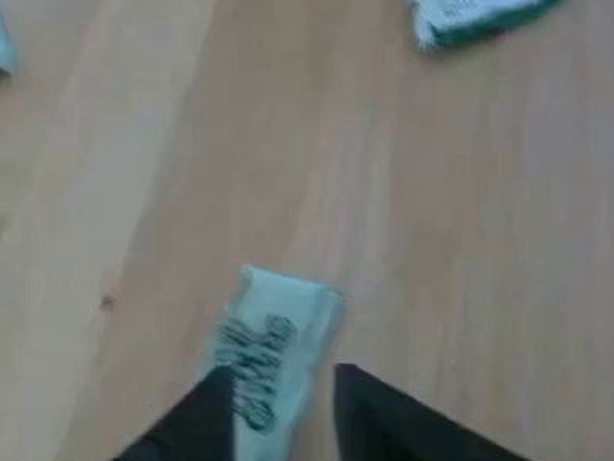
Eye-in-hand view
How much does the wrist need to advance for the fingertips to be even with the green-and-white packet at (x=268, y=338)?
1.3 inches
